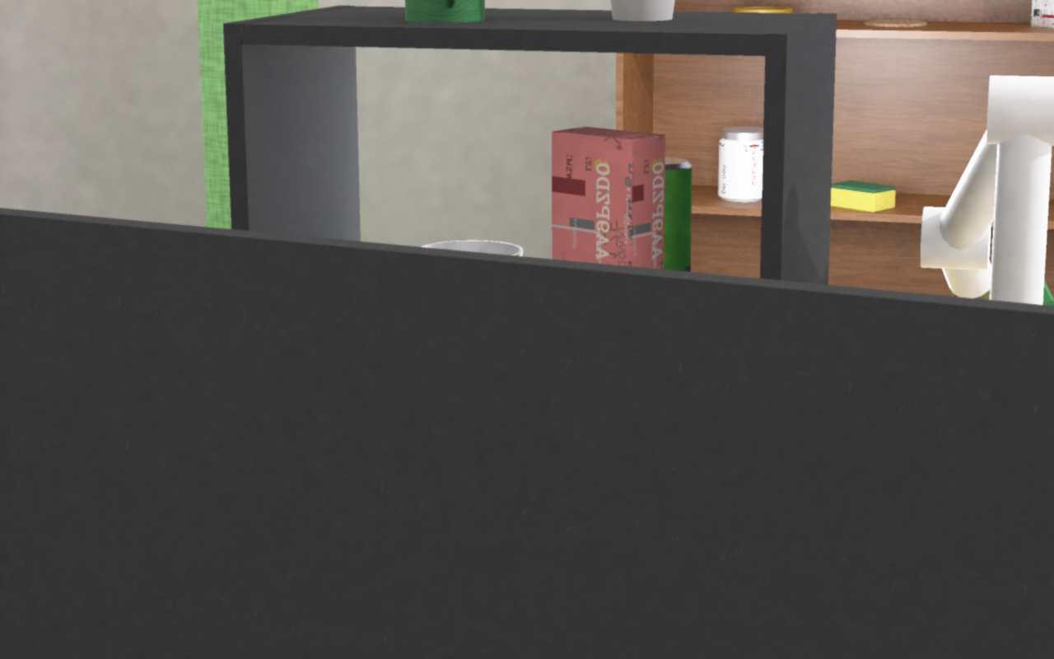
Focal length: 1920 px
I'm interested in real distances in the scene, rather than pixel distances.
**Question:** Give an estimate of the distance between the spot at pixel (550, 658) and the spot at pixel (1007, 261).
**Answer:** 0.62 m

**Question:** Give an estimate of the distance between the spot at pixel (276, 99) and the box near (608, 197).
**Answer:** 0.34 m

**Question:** Give an estimate of the distance between the spot at pixel (221, 114) and the spot at pixel (513, 549).
**Answer:** 2.90 m

